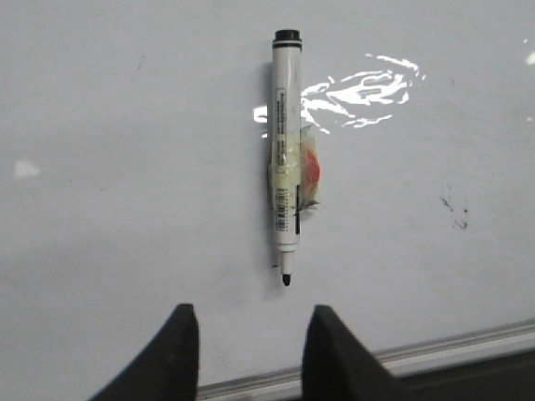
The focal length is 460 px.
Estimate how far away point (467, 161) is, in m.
0.276
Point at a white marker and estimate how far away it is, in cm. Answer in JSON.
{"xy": [286, 175], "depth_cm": 24.7}
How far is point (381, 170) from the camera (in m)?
0.274
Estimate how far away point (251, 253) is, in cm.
27.9
